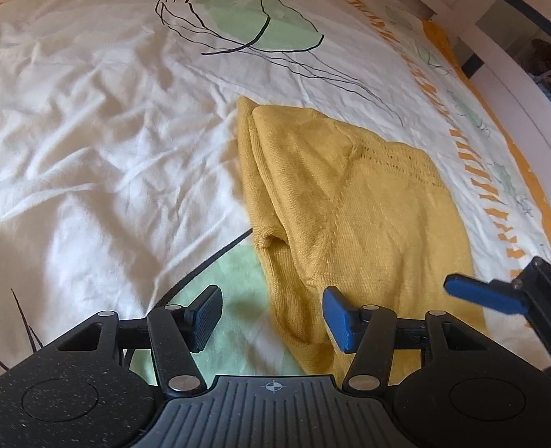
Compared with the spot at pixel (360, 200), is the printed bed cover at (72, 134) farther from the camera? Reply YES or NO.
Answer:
NO
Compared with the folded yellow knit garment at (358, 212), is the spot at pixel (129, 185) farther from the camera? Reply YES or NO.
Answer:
NO
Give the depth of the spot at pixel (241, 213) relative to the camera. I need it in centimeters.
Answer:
19.9 centimeters
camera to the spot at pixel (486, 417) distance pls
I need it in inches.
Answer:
1.7 inches
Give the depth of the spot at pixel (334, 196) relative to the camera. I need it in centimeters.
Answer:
20.6 centimeters
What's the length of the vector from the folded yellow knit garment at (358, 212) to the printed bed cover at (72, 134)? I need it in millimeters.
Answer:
203 millimeters
